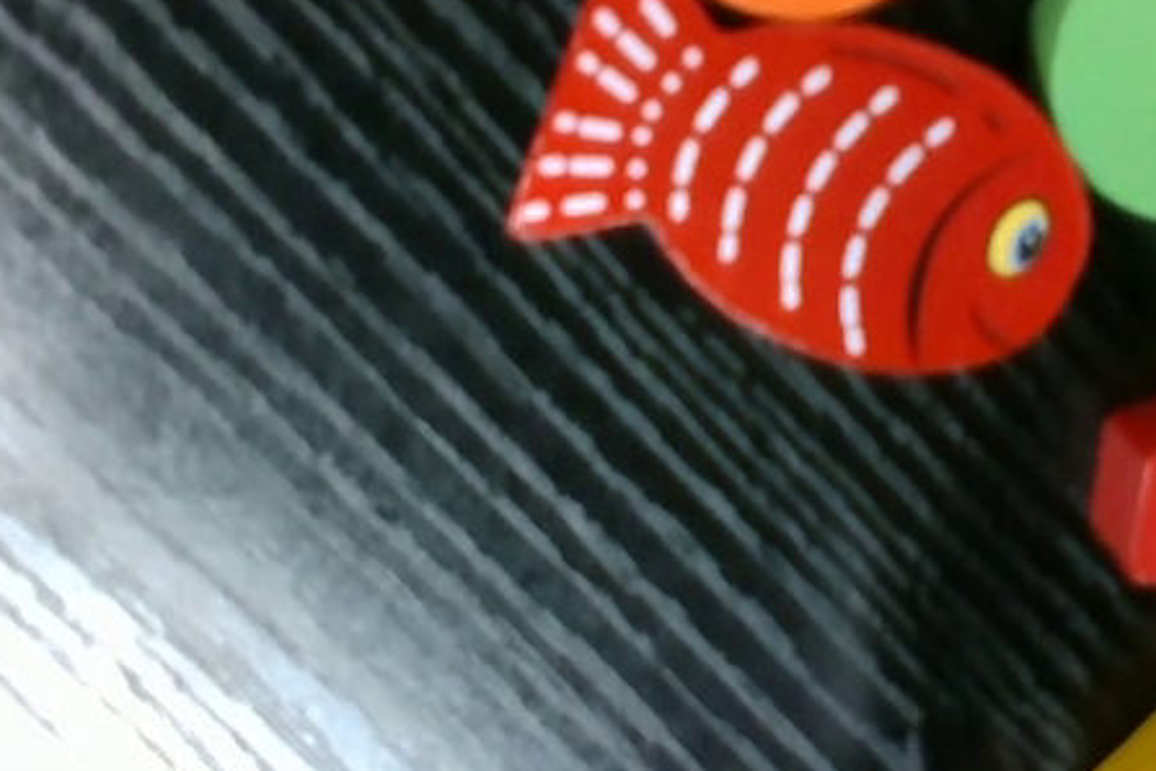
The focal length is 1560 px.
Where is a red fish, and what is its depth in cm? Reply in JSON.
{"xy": [831, 182], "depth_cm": 10.6}
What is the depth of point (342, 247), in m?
0.120
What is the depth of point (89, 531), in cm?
12.7
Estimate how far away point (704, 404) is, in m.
0.123
